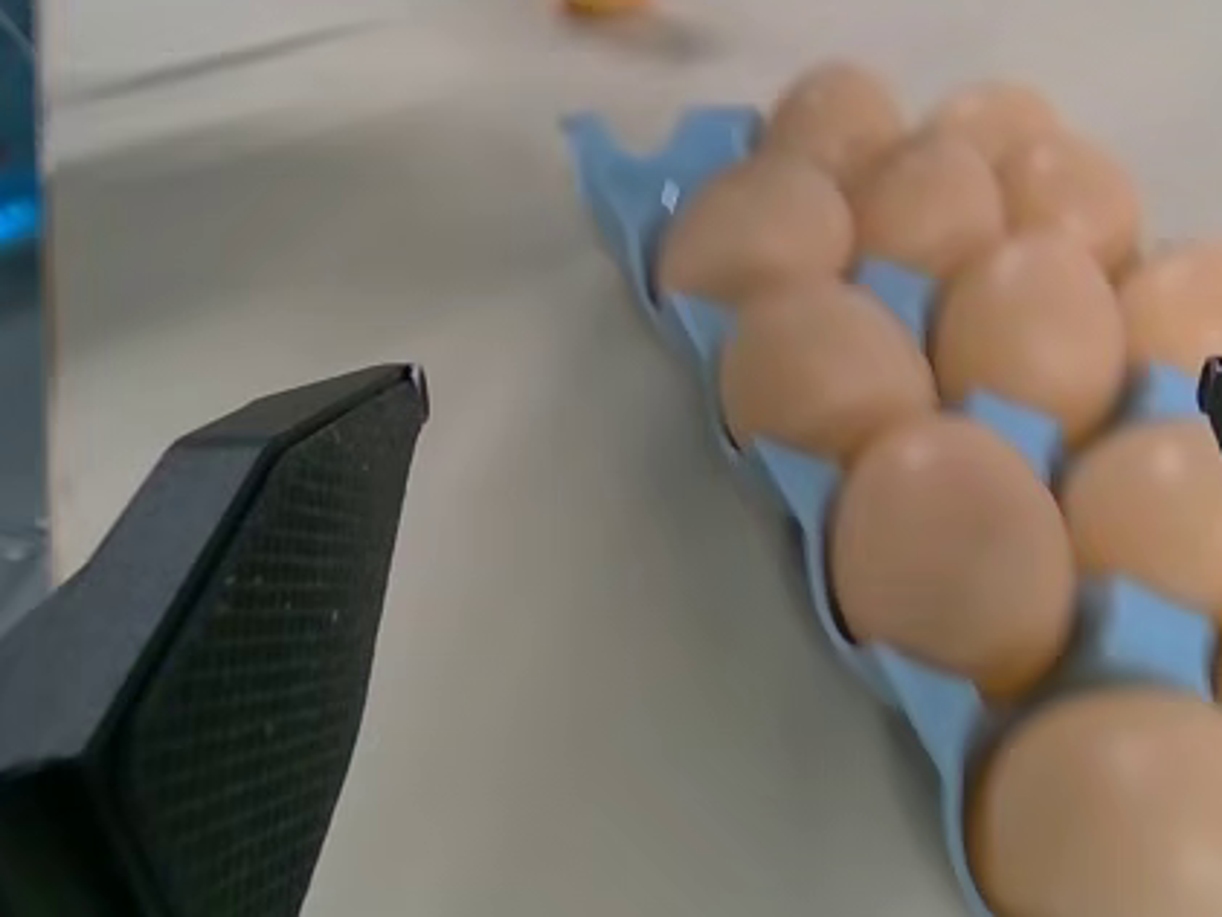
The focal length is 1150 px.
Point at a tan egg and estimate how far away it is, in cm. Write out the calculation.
Location: (1026, 329)
Edges: (944, 299), (1122, 354)
Apparent size = sqrt((1122 - 944)^2 + (354 - 299)^2) = 186 px
Real size ≈ 4.1 cm
Depth = focal length * real size / apparent size = 1150 * 4.1 / 186 = 25.3 cm
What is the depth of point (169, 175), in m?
0.299
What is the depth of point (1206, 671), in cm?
19.6
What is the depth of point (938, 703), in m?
0.186
